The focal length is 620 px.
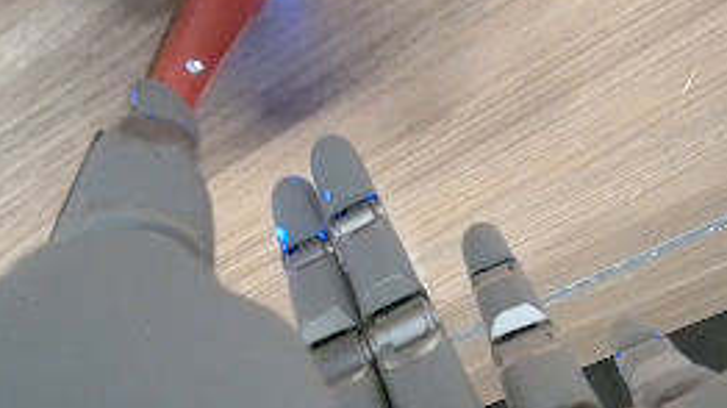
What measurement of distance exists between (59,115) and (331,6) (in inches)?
3.35

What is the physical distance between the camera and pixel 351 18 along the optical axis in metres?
0.188

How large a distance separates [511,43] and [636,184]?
149mm

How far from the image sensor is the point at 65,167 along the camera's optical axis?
0.680 feet

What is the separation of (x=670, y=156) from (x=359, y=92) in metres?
0.179

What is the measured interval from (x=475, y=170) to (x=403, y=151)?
0.138 feet

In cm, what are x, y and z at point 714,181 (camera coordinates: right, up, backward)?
(19.6, 1.0, -34.4)

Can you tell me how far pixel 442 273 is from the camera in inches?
13.68

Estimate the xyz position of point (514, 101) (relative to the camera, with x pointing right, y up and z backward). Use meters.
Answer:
(0.057, 0.034, -0.238)

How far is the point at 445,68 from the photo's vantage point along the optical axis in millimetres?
214

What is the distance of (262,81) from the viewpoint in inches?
7.80

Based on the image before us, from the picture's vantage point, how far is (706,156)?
0.316 m

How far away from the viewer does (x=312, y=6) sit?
18.1 cm

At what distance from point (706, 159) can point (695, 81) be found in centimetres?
7.6

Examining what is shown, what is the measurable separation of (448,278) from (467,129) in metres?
0.129

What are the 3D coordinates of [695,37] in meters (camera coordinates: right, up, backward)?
(0.124, 0.055, -0.237)

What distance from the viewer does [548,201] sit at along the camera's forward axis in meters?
0.312

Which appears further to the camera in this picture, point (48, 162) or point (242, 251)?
point (242, 251)

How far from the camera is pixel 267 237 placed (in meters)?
0.269
